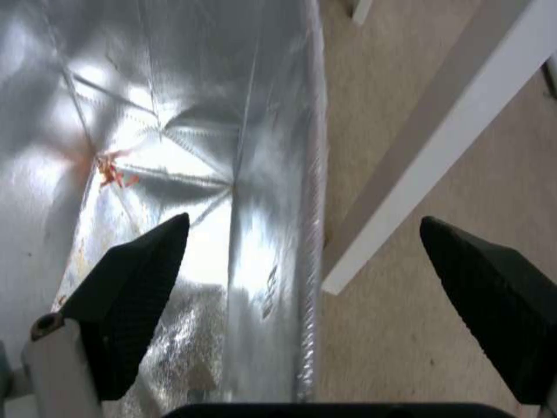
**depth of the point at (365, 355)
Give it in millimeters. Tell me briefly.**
Roughly 361 mm.

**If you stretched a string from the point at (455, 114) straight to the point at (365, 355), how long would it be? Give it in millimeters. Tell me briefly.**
It's about 260 mm.

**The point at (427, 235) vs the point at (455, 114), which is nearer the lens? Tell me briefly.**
The point at (427, 235) is closer.

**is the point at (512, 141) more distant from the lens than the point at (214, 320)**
yes

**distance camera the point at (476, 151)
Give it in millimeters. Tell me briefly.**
It's about 595 mm away.

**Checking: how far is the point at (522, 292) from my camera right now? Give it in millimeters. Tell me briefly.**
I'd say 75 mm.

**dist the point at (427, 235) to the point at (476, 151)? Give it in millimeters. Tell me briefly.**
607 mm

